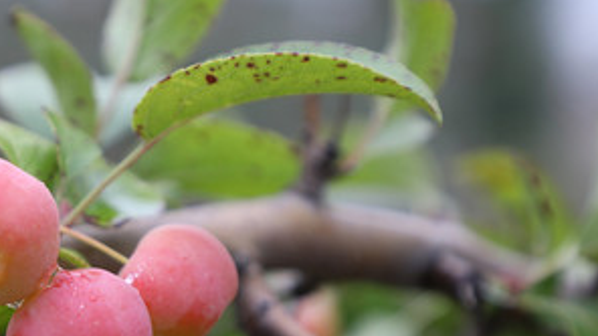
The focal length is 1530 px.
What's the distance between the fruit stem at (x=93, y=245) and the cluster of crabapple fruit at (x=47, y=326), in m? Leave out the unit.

0.035

